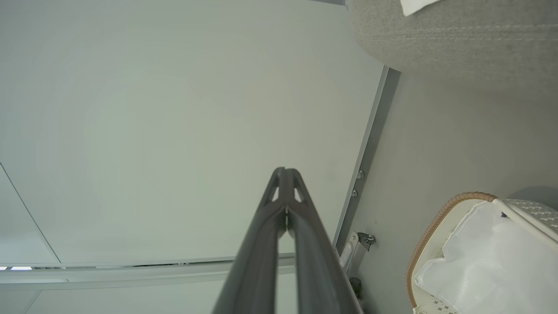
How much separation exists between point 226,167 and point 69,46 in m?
0.52

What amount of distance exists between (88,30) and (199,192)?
21.44 inches

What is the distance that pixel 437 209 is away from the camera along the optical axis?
1.762 feet

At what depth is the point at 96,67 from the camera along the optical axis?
0.54m

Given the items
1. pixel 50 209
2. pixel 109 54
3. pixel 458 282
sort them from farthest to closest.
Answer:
pixel 50 209 → pixel 109 54 → pixel 458 282

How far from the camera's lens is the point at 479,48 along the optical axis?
15.7 centimetres

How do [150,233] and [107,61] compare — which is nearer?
[107,61]

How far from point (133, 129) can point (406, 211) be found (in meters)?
0.85

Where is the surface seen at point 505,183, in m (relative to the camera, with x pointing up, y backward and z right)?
(-0.052, -0.390, 0.431)

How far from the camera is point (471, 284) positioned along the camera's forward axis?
1.275 ft

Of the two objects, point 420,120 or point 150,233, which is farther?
point 150,233

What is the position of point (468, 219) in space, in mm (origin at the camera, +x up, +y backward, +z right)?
(-109, -358, 327)

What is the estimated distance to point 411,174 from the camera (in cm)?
62.8

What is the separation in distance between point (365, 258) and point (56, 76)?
1.16 m

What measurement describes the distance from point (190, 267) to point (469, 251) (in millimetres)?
898

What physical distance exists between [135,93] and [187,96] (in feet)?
0.45

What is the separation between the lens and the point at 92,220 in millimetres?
758

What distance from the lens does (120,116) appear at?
605 mm

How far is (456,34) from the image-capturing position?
0.17 meters

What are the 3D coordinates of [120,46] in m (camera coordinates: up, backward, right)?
(0.278, -0.530, -0.402)

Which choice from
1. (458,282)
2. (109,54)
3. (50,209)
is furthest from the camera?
(50,209)

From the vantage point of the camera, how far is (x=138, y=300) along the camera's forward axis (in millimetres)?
819

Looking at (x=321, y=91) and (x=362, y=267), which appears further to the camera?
(x=362, y=267)
